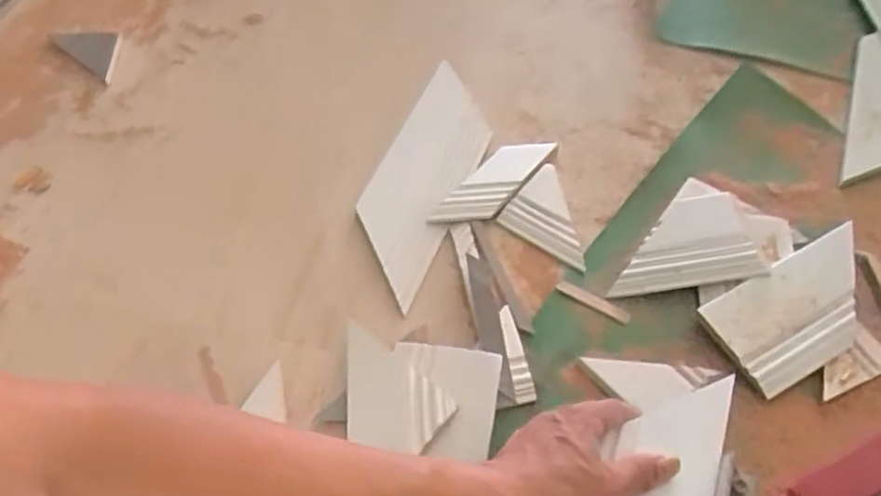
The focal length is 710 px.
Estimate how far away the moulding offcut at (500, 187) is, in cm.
76.7
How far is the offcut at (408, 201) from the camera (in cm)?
77.4
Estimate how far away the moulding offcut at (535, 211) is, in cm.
73.9
